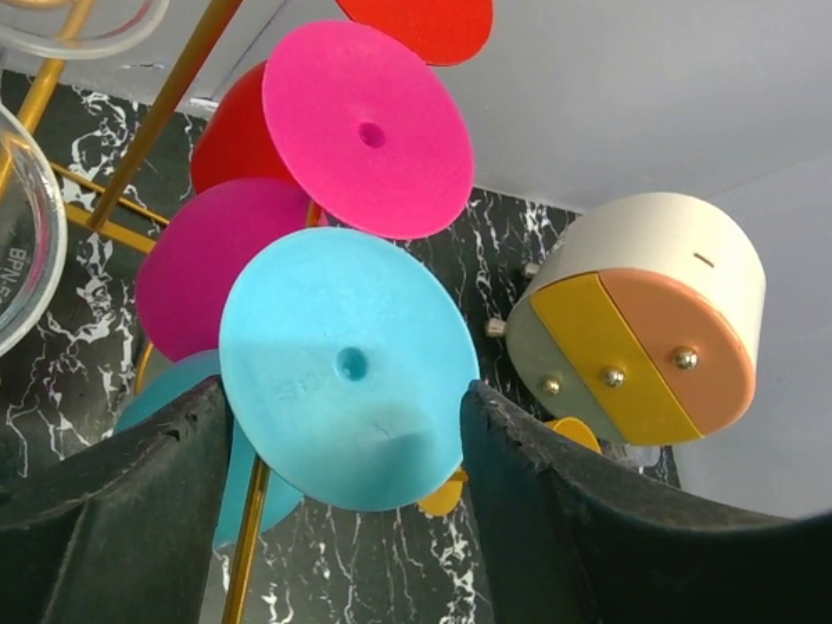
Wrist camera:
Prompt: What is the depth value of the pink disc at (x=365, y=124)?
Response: 18.4 cm

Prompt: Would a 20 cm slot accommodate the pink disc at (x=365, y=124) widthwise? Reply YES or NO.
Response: YES

